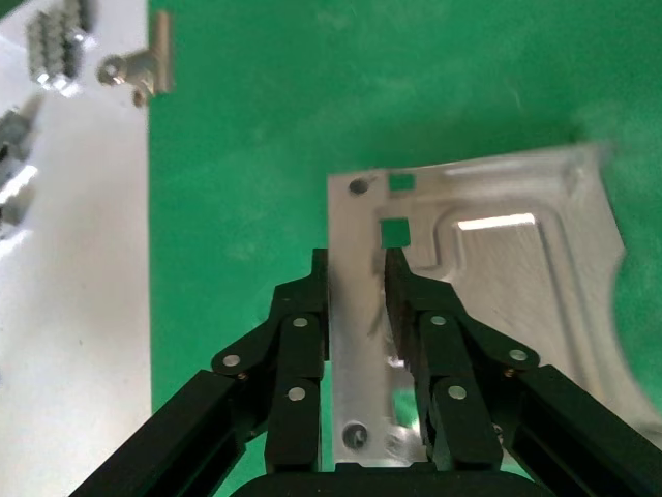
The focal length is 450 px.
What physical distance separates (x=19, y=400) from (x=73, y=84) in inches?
15.84

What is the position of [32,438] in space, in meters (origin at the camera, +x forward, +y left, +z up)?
(0.459, 0.311, -0.198)

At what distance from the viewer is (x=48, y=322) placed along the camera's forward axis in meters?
0.495

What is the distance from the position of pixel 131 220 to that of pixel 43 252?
0.461 ft

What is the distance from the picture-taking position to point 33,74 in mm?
620

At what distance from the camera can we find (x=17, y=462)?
0.459 metres

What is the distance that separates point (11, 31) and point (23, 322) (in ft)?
1.636

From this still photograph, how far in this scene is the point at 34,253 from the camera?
1.761ft

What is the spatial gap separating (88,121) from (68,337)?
0.270 metres

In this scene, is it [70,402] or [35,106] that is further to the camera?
[35,106]

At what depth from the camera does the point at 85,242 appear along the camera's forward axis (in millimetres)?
504

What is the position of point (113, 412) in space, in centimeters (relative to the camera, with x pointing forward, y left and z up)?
(42.4, 20.8, -15.7)

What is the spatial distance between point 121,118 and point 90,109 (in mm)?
66

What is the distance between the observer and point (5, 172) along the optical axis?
59.2 centimetres

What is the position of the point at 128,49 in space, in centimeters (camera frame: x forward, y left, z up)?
(57.0, 25.8, 25.4)

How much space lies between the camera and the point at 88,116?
0.564 metres

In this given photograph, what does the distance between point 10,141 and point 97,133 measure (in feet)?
0.517

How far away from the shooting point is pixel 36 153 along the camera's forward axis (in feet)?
1.935

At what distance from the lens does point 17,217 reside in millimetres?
570
